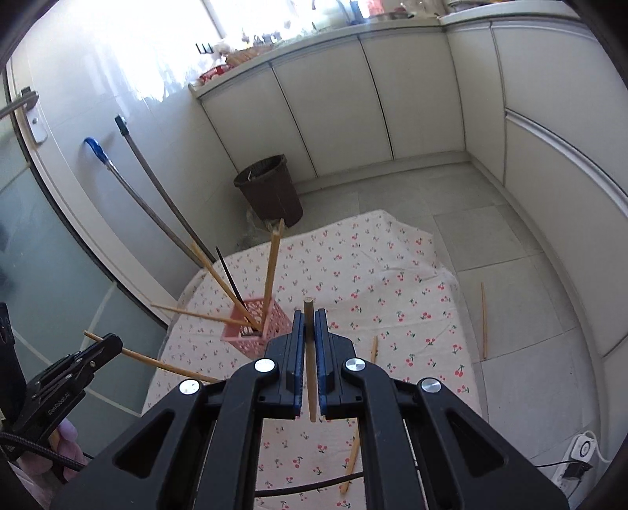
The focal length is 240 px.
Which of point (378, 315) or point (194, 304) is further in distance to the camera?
point (194, 304)

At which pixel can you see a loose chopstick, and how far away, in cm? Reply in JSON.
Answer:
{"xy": [373, 348], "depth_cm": 33.6}

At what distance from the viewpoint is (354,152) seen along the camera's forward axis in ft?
3.573

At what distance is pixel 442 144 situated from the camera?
974 mm

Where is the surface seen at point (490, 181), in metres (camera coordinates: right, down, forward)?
(0.842, -0.365, 0.856)

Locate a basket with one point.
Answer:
(253,327)

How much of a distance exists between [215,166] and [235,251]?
0.427 metres

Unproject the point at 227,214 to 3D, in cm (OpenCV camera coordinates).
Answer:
(-38.9, -21.5, 109.4)

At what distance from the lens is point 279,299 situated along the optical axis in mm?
464

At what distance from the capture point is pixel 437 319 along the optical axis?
32.9 cm

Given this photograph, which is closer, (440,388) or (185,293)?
(440,388)

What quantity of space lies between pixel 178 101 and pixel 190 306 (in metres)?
0.897

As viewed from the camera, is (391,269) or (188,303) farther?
(188,303)

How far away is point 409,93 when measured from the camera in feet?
2.700

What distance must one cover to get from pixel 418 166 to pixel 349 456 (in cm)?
124.2

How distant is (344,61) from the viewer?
2.503ft

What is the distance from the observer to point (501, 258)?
1.991ft

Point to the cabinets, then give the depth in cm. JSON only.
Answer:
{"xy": [373, 98], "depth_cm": 87.2}

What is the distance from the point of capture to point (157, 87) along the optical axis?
66.1 cm

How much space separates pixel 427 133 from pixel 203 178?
106.1 centimetres

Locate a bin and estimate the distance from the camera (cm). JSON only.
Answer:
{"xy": [271, 192], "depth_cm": 98.6}

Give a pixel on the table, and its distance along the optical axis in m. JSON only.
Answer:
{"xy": [392, 274], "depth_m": 0.410}
